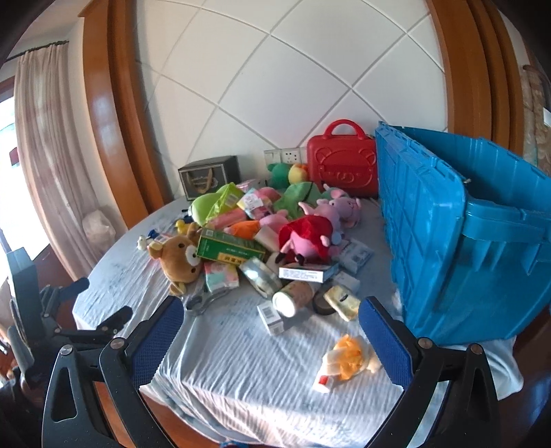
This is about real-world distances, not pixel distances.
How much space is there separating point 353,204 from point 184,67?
97.8cm

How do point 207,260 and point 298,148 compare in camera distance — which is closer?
point 207,260

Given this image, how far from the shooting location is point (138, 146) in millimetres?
895

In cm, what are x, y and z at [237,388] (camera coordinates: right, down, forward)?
(-5.5, 24.8, 27.8)

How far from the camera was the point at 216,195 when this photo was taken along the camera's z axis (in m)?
0.692

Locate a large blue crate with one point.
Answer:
(465, 248)

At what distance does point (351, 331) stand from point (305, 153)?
2.428ft

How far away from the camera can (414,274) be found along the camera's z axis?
0.211m

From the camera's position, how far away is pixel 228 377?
297 millimetres

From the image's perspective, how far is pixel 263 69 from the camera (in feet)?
2.259

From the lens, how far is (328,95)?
0.702 metres

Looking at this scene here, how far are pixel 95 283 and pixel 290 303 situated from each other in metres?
0.705

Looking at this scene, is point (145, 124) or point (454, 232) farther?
point (145, 124)

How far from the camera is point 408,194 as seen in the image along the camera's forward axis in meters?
0.240

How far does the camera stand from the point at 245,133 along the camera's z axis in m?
0.879

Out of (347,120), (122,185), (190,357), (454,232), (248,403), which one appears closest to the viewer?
(454,232)

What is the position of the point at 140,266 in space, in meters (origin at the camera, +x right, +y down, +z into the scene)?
(-0.437, 0.105, 0.607)

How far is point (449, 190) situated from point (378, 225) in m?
0.491
